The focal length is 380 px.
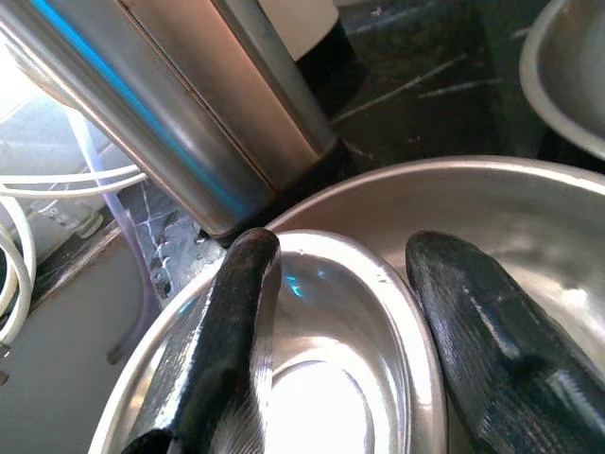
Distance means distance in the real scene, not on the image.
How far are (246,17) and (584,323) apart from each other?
19.4 cm

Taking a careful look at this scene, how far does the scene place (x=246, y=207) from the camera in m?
0.23

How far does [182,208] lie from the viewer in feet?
0.78

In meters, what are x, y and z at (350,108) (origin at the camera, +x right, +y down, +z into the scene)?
(0.034, -0.084, 0.281)

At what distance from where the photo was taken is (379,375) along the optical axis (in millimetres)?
118

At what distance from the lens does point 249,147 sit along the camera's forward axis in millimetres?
218

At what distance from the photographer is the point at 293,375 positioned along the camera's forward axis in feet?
0.46

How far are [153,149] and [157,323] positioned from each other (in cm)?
9.9

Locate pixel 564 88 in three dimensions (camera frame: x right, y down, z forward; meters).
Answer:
(0.106, -0.054, 0.153)

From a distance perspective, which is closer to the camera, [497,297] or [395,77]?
[497,297]

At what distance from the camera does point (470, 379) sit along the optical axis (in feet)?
0.22

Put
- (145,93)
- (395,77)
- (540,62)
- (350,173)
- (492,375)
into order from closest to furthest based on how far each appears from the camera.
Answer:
(492,375), (540,62), (145,93), (350,173), (395,77)

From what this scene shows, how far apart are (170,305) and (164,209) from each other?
18.2 cm

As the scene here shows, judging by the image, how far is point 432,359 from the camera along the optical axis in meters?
0.08

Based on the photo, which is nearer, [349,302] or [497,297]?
[497,297]

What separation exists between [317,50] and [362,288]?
273 millimetres

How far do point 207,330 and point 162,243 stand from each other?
248 mm

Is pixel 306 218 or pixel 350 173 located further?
pixel 350 173

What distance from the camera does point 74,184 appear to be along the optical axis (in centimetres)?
33.8

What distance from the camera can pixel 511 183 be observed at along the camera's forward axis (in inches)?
4.85

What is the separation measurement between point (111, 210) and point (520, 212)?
35.4 cm

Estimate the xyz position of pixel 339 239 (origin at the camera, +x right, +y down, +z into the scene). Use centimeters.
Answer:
(1.1, 0.6, 11.7)

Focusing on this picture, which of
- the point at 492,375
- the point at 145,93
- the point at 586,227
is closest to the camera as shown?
the point at 492,375
